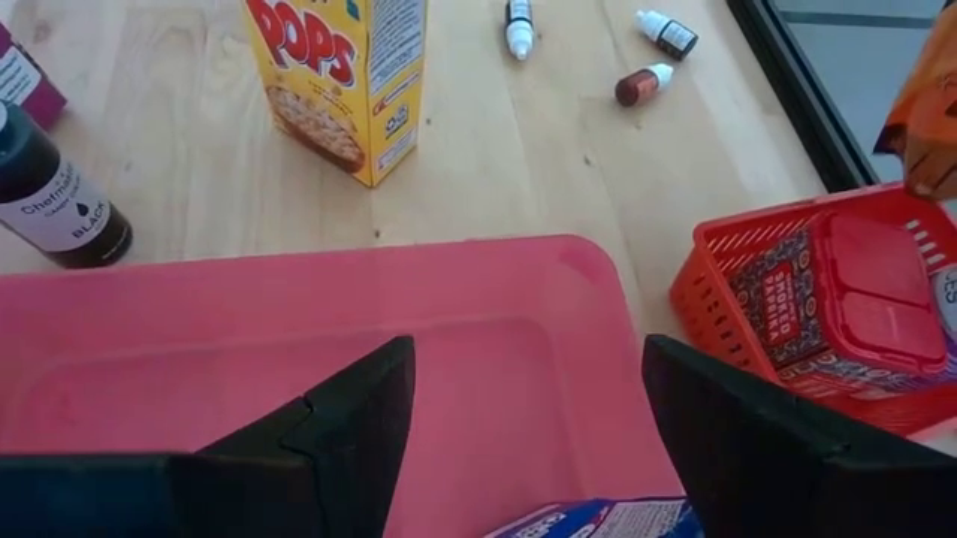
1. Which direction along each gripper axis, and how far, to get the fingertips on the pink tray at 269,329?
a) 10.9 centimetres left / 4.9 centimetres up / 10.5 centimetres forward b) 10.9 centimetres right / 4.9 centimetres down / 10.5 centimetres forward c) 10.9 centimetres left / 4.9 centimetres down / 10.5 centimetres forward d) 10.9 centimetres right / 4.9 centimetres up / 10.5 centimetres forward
c
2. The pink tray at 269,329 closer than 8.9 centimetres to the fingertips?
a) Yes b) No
b
